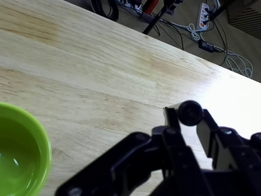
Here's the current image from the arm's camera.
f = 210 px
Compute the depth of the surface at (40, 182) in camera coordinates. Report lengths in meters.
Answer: 0.156 m
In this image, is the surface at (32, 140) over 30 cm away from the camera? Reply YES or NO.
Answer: NO
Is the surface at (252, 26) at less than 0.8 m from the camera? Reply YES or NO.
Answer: NO
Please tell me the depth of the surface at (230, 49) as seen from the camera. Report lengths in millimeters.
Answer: 1820 mm
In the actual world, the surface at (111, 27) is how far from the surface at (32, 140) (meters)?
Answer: 0.236 m
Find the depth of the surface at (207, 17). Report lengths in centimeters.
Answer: 175.6 cm
